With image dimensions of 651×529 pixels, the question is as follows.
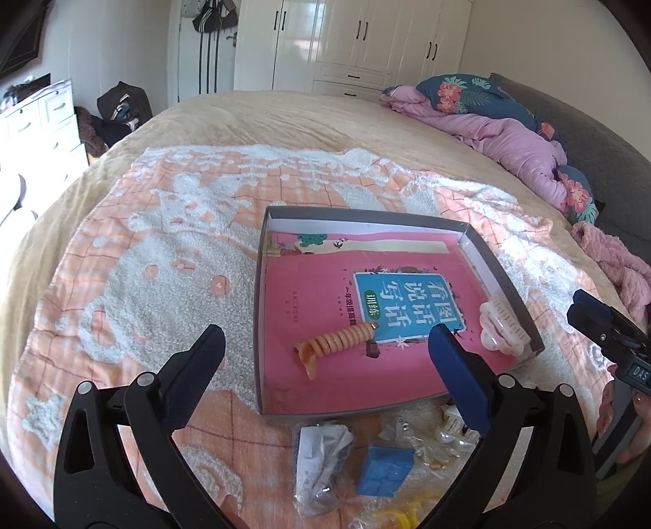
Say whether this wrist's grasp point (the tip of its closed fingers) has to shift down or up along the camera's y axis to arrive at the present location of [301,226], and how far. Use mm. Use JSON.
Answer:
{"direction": "up", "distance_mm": 76}

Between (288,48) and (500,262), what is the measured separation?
2544 mm

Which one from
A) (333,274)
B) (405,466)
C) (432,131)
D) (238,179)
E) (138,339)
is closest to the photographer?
(405,466)

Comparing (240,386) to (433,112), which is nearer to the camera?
(240,386)

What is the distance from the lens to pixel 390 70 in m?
1.99

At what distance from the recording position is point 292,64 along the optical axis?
1877 millimetres

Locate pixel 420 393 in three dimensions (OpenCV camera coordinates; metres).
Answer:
(0.084, 0.118, 0.187)

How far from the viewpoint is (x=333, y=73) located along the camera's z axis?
6.546 ft

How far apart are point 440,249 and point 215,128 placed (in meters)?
0.68

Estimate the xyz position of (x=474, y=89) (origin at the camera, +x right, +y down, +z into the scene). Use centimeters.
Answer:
(77.3, -88.2, 90.0)

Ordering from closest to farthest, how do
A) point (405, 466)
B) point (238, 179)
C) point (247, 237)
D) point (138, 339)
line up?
point (405, 466), point (138, 339), point (247, 237), point (238, 179)

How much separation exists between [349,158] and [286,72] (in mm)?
2185

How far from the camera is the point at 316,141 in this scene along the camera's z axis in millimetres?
608

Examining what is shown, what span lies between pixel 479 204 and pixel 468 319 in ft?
1.02

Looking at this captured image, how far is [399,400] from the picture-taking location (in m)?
0.18

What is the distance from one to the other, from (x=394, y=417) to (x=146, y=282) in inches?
11.03

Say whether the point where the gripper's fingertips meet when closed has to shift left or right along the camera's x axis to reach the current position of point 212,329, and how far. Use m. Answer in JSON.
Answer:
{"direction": "left", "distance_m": 0.048}

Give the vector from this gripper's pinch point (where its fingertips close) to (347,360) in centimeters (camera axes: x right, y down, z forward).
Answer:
(2.0, 5.3, 7.5)

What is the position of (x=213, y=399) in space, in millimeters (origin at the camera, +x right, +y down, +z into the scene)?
(-88, 110, 160)

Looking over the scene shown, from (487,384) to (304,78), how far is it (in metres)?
2.69

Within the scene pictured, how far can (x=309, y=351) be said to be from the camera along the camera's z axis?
190mm

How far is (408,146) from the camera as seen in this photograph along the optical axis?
2.383ft

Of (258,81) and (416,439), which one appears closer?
(416,439)

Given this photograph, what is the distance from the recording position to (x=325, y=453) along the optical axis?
12.8 cm

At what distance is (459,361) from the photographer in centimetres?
7.8

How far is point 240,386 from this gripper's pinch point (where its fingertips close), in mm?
106

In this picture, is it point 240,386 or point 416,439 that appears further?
point 240,386
